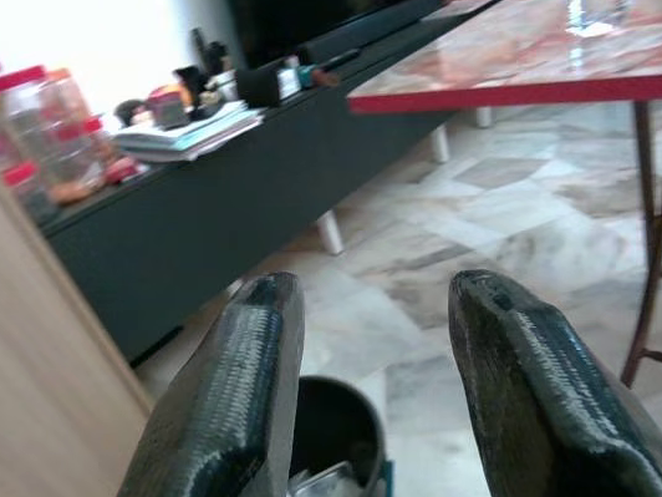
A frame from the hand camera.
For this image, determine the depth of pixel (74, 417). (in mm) 897 mm
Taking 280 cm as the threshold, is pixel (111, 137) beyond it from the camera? no
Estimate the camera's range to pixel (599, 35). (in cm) 49 cm
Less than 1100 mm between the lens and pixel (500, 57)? yes
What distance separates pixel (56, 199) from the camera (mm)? 1033 mm
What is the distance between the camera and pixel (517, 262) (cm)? 140 cm
